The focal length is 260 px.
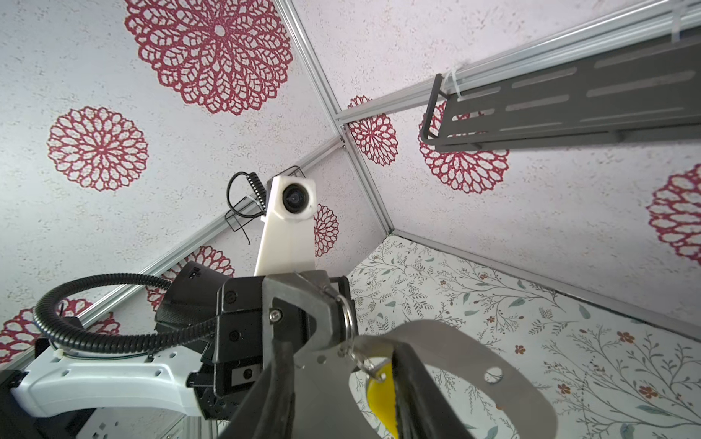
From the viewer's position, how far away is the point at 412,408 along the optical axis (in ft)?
0.244

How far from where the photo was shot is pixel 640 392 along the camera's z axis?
36.3cm

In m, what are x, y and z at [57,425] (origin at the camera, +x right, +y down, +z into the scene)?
(-0.345, 0.226, 0.303)

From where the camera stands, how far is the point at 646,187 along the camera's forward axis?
36.0 centimetres

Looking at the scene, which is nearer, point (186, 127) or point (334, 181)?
point (186, 127)

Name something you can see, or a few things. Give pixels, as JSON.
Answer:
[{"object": "yellow key", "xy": [378, 393]}]

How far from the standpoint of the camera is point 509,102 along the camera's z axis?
36.5cm

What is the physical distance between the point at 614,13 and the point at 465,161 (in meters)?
0.302

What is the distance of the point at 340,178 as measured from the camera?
2.863ft

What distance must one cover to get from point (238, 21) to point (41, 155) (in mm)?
518

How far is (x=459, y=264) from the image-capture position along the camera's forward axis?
684mm

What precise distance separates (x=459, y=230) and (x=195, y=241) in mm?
703

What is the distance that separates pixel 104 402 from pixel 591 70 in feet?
2.054

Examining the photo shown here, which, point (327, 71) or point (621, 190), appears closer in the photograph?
point (621, 190)

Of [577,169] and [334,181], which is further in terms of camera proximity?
[334,181]

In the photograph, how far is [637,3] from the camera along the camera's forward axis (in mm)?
261

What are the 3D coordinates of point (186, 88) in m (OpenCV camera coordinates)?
(-0.406, -0.302, 0.615)

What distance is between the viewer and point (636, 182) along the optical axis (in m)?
0.364
